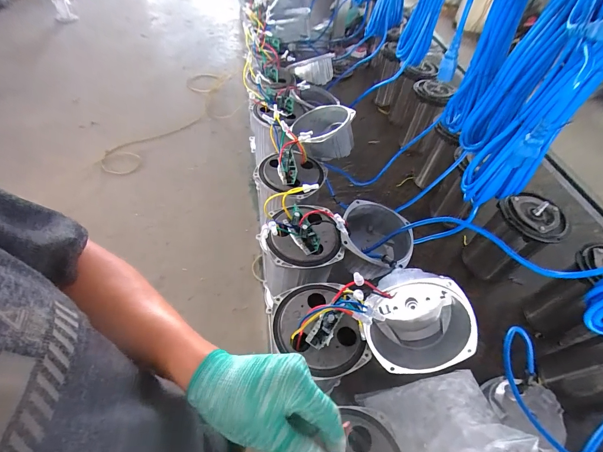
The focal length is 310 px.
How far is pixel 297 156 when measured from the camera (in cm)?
65.6

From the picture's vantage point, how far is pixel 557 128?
40.7 cm

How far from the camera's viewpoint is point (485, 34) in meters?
0.516

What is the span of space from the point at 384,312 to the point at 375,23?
87.8 centimetres

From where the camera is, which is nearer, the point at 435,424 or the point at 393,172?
the point at 435,424

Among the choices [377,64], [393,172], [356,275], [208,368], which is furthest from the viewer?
[377,64]

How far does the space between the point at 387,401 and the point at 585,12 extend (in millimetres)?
614

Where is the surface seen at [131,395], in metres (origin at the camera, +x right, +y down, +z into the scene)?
(-0.143, 0.143, 0.255)

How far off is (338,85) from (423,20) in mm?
571

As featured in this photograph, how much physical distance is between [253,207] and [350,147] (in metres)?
1.465

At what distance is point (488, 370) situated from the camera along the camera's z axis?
26.40 inches

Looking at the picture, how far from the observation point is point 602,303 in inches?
14.37

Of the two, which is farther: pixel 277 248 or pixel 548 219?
pixel 548 219

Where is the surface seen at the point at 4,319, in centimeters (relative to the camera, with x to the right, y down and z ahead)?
(-17.3, 5.4, 17.9)

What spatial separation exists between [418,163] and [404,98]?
0.336m

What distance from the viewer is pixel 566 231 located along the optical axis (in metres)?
0.615

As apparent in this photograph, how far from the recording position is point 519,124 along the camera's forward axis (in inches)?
17.32

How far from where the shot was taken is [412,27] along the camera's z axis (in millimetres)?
736

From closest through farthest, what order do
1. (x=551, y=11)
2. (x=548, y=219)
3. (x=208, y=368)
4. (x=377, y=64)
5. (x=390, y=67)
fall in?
(x=208, y=368), (x=551, y=11), (x=548, y=219), (x=390, y=67), (x=377, y=64)

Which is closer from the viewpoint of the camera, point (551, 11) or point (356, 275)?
point (356, 275)

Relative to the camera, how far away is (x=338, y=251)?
50.5 cm

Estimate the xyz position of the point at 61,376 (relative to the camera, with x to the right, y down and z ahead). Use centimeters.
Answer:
(-14.7, 9.2, 18.6)

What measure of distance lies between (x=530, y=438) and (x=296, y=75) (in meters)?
0.972
